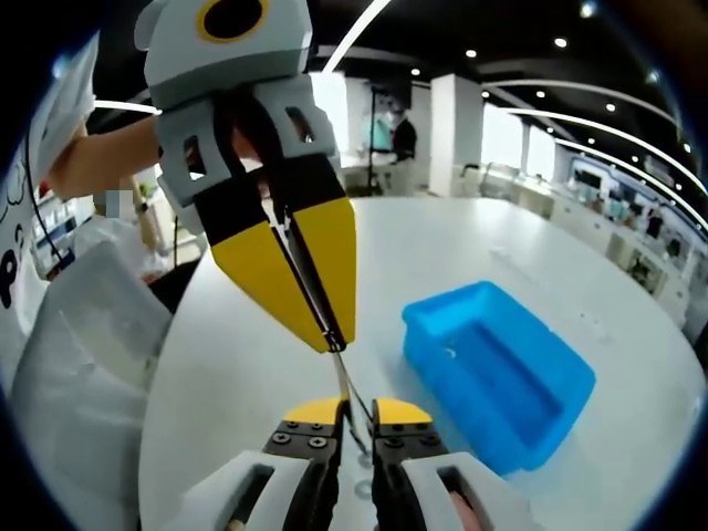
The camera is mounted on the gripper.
Now find how far the surface at (471, 227) is from the container near (498, 377). [inches] Use a full sentence.
The straight-line distance between the container near (498, 377) and the surface at (471, 227) is 18.4 in.
How far is the container near (498, 377) from where the picture was taken in inches? Use a full sentence.
Judging by eye, the container near (498, 377) is 7.6 in from the camera.
The surface at (446, 221) vs the surface at (425, 256): how much deeper into the scene is the first in inches? Use a full sentence.
The camera's distance to the surface at (446, 221) is greater than its distance to the surface at (425, 256) by 6.7 in.
Which is closer to where the photo was taken from, the surface at (190, 328) or the surface at (457, 404)? Use a full sentence.
Checking the surface at (190, 328) against the surface at (457, 404), the one with less depth is the surface at (457, 404).
Is the surface at (471, 227) or the surface at (385, 157) the nearer one? Use a full sentence.
When the surface at (471, 227) and the surface at (385, 157) are compared by distance to the camera, the closer is the surface at (471, 227).
Can you measure the surface at (187, 155) to the surface at (425, 256) in inches? Use a full sentence.
Measured in 3D, the distance from the surface at (187, 155) to the surface at (425, 256) is 15.8 in.
